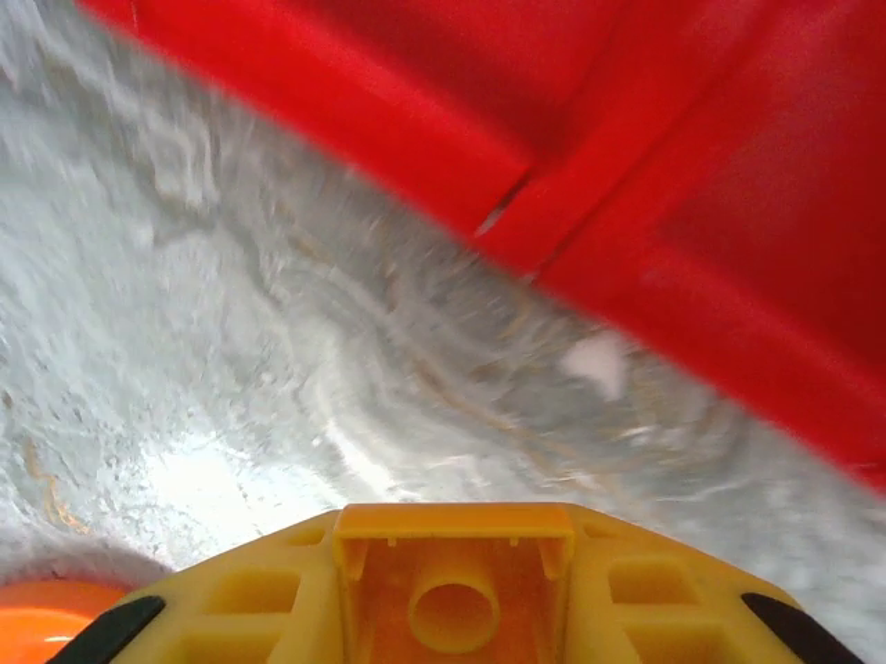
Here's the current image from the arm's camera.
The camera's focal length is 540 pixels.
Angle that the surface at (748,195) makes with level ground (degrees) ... 1 deg
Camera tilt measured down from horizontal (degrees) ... 82 deg
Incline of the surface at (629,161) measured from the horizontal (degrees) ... 51 deg
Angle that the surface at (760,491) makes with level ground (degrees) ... 0 deg
